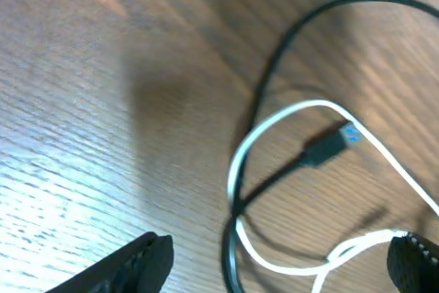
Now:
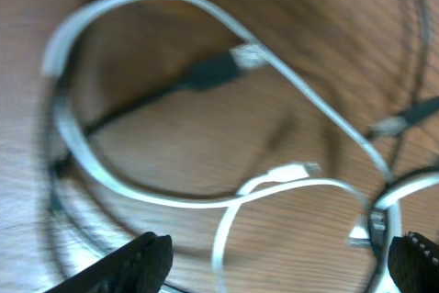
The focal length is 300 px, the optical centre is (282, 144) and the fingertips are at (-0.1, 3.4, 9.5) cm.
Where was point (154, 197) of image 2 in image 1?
[271, 264]
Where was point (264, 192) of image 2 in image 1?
[345, 258]
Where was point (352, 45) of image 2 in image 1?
[424, 141]
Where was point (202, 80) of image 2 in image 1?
[317, 154]
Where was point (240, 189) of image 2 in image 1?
[330, 254]
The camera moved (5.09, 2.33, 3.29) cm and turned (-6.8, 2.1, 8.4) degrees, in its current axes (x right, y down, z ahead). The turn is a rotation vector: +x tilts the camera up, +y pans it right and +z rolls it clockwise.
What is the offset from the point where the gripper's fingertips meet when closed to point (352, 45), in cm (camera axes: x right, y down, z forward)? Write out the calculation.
Same point in image 1: (424, 141)
Lens distortion: small
With the camera's turn undone = (424, 141) rotated by (6.8, -2.1, -8.4) degrees = (408, 86)
Shift in x = 408 - 352 = 56 px
Pixels from centre = 408 - 282 = 126 px
Depth = (focal length * move right - pixels from centre * move ahead) / shift = (300 * 5.09 - 126 * 3.29) / 56 = (1527 - 414.54) / 56 = 1112.46 / 56 = 19.9 cm
Right of the camera = (x - centre x) * depth / focal length = (352 - 282) * 19.9 / 300 = 4.6 cm
Down from the camera = (y - centre y) * depth / focal length = (45 - 144) * 19.9 / 300 = -6.6 cm
Offset = (right, down, depth) - fingertips = (4.6, -6.6, 19.9) - (-0.1, 3.4, 9.5) = (4.7, -10.0, 10.4) cm
Would closing now pinch that exact spot? no
